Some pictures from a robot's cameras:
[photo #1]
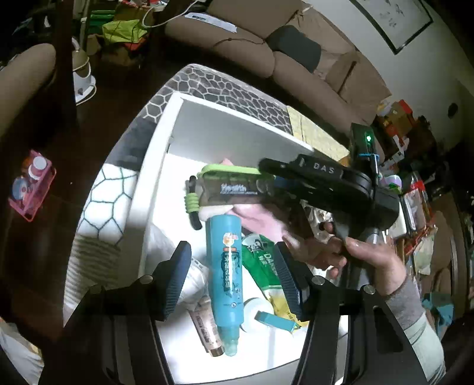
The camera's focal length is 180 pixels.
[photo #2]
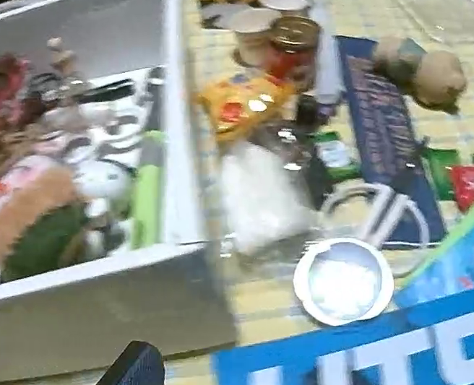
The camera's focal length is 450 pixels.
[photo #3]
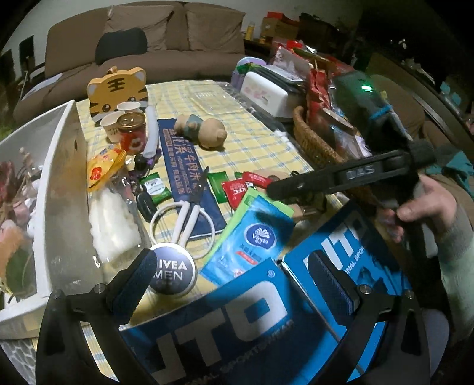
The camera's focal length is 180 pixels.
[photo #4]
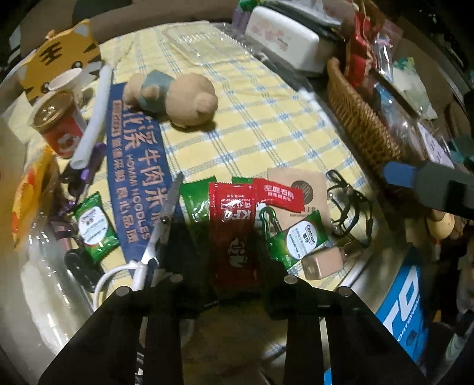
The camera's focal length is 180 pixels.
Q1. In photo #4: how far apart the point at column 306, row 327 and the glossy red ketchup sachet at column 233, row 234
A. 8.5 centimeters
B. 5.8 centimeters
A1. A

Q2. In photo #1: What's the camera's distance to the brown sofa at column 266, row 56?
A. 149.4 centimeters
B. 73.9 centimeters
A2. B

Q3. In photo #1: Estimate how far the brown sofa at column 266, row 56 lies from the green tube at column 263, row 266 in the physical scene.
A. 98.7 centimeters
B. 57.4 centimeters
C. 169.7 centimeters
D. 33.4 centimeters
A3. A

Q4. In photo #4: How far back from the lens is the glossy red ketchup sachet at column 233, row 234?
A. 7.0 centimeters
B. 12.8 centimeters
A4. B

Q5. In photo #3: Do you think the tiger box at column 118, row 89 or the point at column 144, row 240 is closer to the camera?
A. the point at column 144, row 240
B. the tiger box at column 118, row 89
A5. A

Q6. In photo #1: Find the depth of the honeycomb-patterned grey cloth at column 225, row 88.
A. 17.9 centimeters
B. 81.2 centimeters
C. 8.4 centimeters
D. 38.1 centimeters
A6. D

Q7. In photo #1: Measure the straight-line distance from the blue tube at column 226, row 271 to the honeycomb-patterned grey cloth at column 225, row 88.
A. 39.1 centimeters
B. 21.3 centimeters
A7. A

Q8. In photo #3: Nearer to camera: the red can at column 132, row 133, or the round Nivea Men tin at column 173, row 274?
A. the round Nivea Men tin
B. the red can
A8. A

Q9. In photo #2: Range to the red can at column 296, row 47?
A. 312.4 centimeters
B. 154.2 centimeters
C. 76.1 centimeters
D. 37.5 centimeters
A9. D

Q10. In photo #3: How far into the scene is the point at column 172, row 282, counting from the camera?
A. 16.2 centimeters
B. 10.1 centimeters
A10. A

